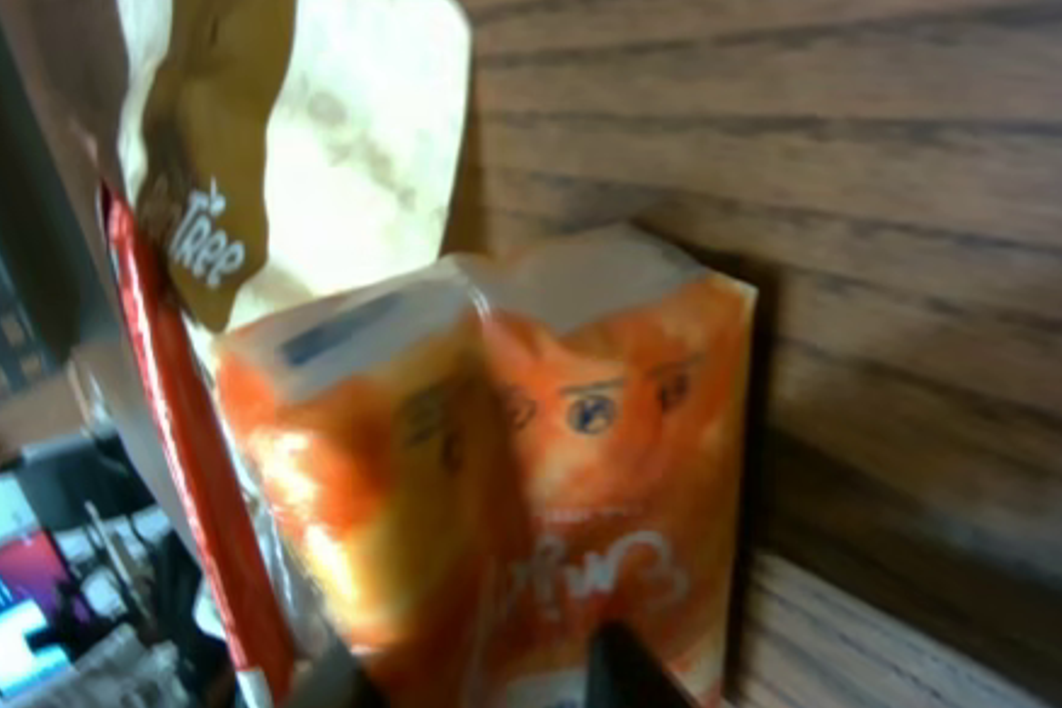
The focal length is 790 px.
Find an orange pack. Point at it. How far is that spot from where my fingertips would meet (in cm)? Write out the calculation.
Where the fingertips would meet: at (498, 656), depth: about 9.5 cm
Orange pack: at (483, 410), depth: about 7.3 cm
Forward = object depth - fingertip depth = 7.3 - 9.5 = -2.2 cm
Right of the fingertips: about -0.1 cm
Down from the fingertips: about -3.1 cm
Straight-line distance = sqrt(forward^2 + right^2 + down^2) = sqrt((-2.2)^2 + (-0.1)^2 + (-3.1)^2) = 3.8 cm
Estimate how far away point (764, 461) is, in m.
0.091
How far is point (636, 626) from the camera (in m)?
0.087
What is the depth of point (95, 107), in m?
0.302
